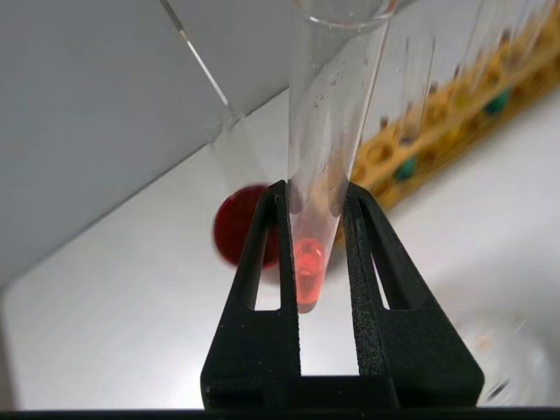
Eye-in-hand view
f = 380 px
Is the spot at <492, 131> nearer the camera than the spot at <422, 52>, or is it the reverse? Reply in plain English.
Pretty sure it's the spot at <492, 131>.
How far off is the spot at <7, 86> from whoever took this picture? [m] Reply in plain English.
Maybe 0.337 m.
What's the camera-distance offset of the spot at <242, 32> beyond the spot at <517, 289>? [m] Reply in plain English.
Roughly 0.076 m.
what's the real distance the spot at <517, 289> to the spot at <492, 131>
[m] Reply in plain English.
Just about 0.168 m.
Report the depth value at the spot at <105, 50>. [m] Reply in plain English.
0.354 m or so.
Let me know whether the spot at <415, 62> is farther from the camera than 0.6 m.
no
